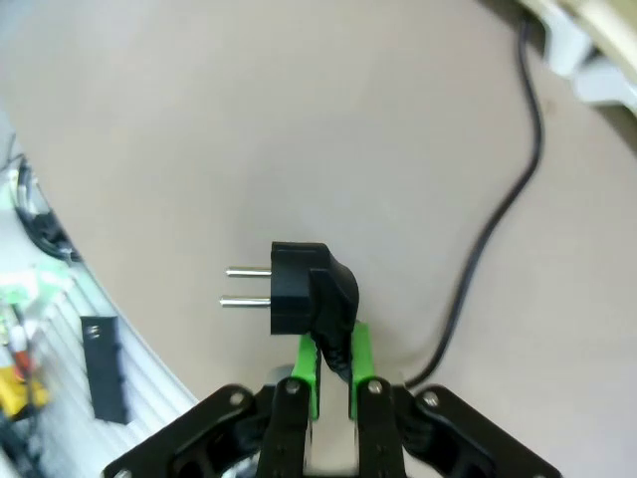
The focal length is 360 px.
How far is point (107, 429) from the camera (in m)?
0.411
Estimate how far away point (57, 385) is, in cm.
42.4
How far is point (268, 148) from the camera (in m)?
0.254
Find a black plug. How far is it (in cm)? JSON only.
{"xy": [313, 299], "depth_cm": 12.1}
